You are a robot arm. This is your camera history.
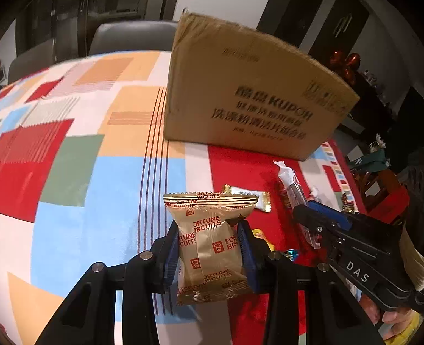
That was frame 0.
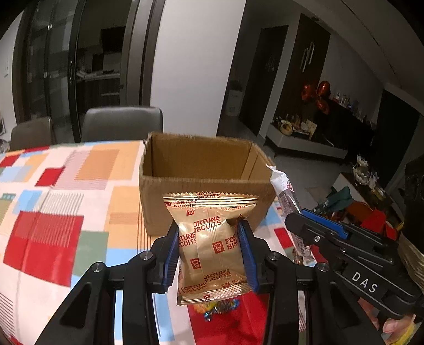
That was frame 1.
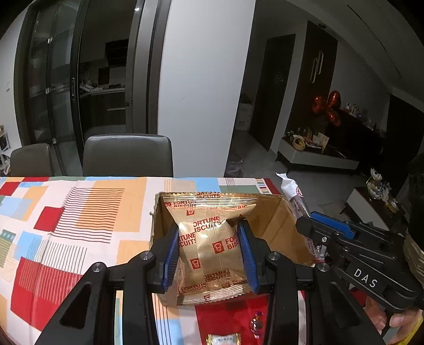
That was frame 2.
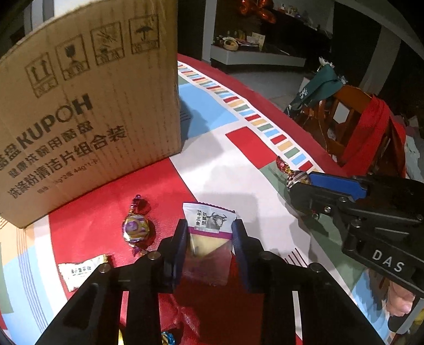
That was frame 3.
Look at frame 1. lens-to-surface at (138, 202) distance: 36.5 cm.
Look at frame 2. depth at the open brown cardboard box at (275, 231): 31.3 cm.
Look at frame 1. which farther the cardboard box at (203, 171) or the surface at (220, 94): The surface at (220, 94).
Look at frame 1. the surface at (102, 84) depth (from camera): 240.4 cm.
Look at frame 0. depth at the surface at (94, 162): 16.6 cm.
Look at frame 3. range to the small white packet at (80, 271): 8.5 cm.
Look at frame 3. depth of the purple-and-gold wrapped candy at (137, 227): 11.0 cm.
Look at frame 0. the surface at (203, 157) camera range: 21.1 cm.
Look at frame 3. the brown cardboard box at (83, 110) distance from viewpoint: 7.8 cm.
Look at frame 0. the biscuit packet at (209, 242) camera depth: 9.8 cm.
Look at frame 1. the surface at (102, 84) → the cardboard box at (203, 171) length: 332.8 cm.
